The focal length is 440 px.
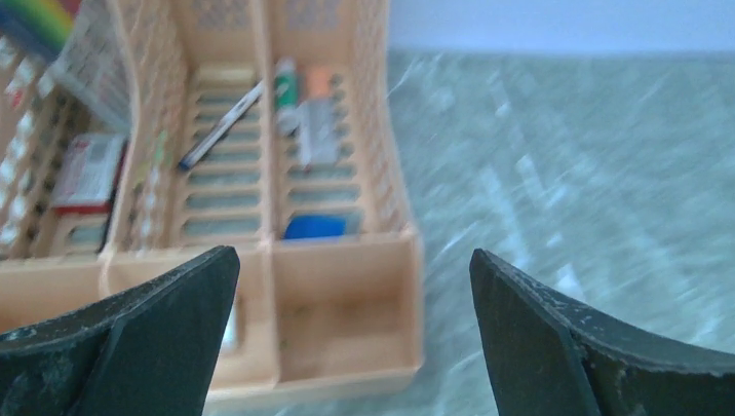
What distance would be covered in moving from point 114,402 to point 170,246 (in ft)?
0.88

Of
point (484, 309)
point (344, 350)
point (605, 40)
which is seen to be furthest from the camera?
point (605, 40)

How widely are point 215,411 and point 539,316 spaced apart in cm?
24.3

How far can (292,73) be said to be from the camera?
0.42 m

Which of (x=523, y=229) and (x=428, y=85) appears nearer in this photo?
(x=523, y=229)

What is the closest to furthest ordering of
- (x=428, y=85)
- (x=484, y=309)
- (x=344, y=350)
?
(x=484, y=309) < (x=344, y=350) < (x=428, y=85)

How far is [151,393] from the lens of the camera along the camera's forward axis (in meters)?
0.09

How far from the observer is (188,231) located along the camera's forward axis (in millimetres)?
338

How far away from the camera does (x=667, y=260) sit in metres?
0.36

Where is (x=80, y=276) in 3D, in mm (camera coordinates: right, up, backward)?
(-145, -35, -223)

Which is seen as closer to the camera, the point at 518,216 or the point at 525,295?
the point at 525,295

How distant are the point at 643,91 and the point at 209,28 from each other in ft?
1.53

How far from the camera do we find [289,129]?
0.40m

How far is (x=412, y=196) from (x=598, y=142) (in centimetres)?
21.1

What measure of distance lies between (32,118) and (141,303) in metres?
0.29

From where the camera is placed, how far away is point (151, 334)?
0.09 m

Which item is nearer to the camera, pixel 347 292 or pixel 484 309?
pixel 484 309

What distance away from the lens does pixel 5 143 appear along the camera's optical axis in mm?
278

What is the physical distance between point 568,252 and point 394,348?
0.17m

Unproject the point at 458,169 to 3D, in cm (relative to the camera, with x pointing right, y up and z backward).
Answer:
(8.2, 3.4, -40.1)

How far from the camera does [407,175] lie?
39.3 centimetres

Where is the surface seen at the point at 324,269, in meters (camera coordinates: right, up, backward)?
(-0.025, -0.037, -0.266)

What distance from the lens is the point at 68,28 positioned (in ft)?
1.01
